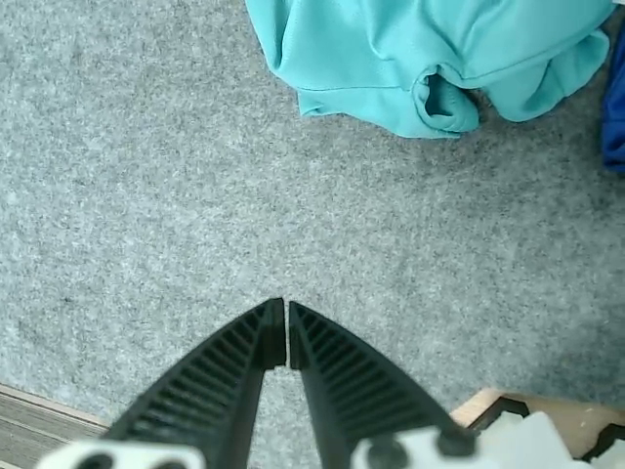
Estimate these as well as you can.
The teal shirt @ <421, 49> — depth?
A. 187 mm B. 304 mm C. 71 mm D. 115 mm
A.
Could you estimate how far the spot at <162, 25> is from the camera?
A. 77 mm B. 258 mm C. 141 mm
B.
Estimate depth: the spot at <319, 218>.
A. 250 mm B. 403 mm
A.
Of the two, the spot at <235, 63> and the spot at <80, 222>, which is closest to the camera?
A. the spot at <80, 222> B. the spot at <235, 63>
B.
